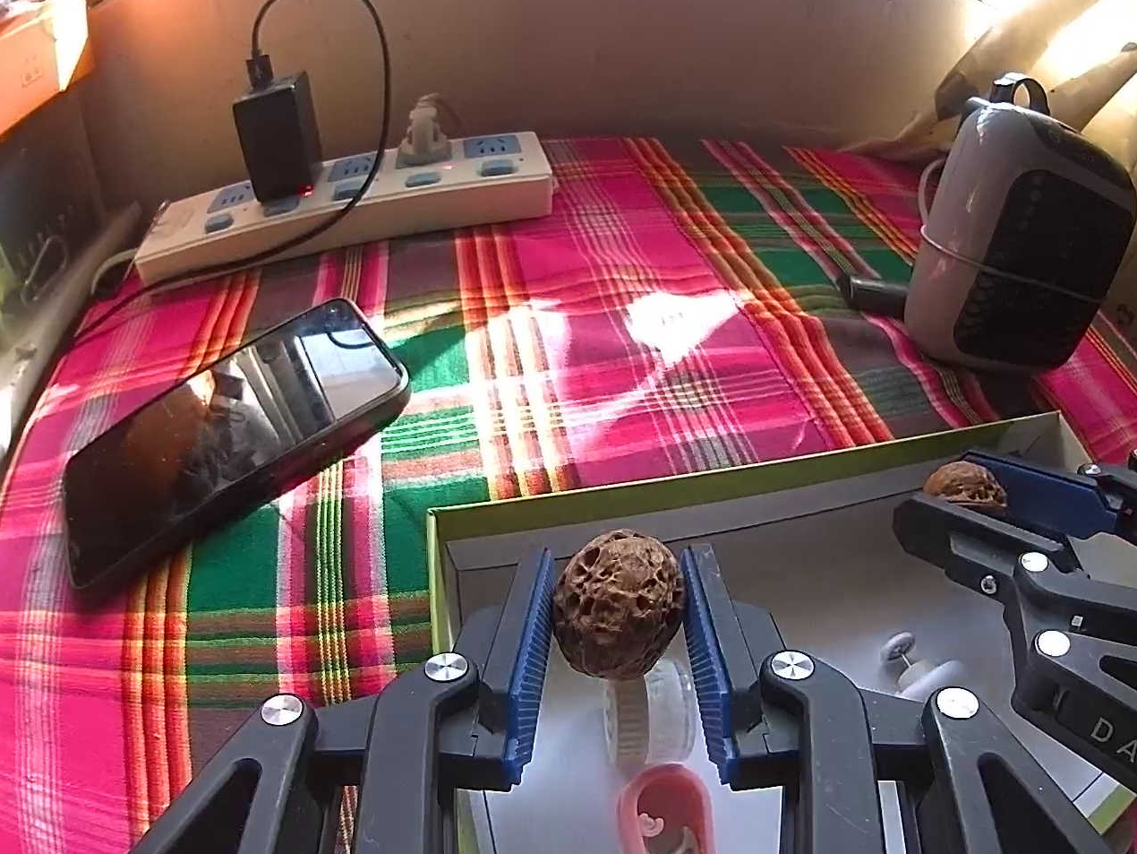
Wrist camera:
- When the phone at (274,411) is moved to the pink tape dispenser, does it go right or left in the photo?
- Right
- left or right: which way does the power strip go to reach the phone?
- Left
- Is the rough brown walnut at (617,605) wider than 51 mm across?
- No
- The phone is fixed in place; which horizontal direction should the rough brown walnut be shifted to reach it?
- Left
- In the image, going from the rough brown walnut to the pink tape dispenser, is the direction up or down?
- Down
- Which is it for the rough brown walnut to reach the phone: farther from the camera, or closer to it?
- Farther
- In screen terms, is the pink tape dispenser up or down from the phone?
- Down
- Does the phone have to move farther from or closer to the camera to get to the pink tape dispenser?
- Closer
